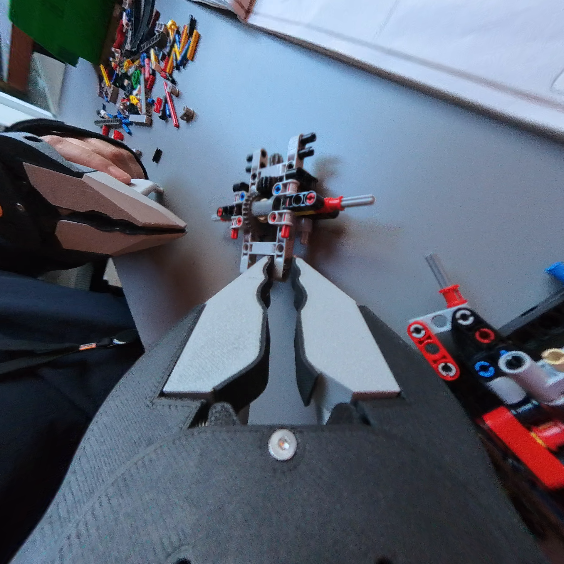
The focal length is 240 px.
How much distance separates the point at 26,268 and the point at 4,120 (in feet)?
15.14

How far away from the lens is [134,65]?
0.991ft

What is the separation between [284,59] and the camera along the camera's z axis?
0.17 m

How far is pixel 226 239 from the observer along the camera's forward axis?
0.668ft

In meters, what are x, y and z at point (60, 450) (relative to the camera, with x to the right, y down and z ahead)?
(-0.233, 0.178, 0.250)

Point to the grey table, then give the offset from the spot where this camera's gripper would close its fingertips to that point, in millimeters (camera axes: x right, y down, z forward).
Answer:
(427, 152), offset (71, -48, -39)

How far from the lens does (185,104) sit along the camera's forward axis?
244 mm

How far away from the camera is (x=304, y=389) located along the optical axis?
0.08 meters

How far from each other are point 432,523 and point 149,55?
17.29 inches

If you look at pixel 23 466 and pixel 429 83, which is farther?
pixel 23 466

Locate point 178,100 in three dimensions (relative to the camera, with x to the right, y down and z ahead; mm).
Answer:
(-110, -195, 253)

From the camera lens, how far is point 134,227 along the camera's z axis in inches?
6.69

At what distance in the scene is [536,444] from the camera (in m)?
0.07

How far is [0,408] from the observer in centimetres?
23.1

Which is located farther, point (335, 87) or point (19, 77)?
point (19, 77)

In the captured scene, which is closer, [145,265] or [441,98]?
[441,98]

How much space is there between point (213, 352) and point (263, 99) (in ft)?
0.63

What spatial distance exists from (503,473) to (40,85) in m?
6.31
